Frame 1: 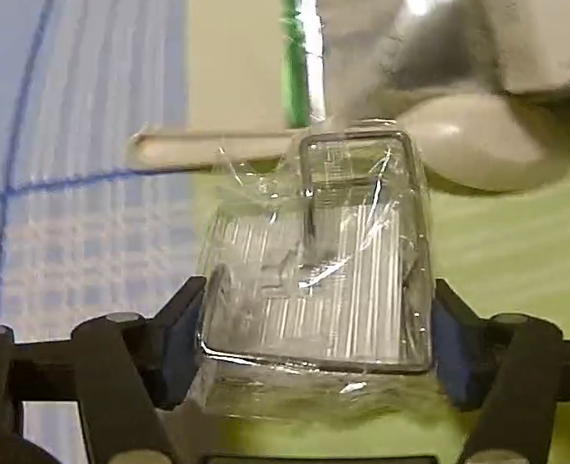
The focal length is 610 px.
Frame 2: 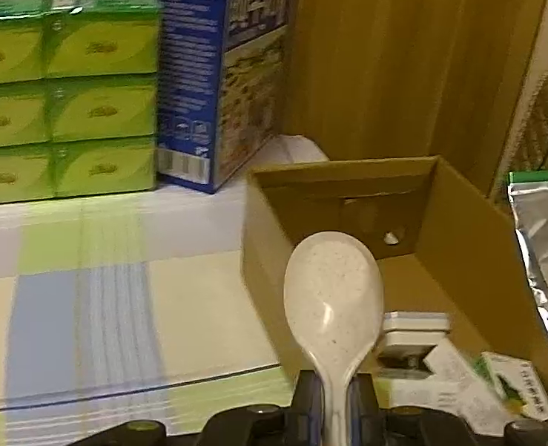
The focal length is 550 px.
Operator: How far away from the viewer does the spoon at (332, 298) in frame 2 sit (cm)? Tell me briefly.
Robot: It's roughly 16.8 cm from the lens.
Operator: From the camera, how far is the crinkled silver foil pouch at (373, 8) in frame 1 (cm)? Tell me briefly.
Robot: 19.4 cm.
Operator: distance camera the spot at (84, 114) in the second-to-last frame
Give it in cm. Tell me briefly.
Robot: Close to 22.9 cm.
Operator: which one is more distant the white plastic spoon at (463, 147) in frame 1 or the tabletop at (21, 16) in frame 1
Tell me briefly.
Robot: The tabletop is further away.
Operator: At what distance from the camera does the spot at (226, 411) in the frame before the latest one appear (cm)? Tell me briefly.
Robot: About 15.5 cm from the camera.
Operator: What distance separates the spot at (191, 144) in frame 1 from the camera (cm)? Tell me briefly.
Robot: Approximately 21.5 cm.
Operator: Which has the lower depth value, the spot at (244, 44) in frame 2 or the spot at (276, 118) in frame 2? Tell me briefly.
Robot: The spot at (244, 44) in frame 2 is the nearer one.
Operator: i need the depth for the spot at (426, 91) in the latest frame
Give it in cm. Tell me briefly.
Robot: The depth is 94.5 cm.
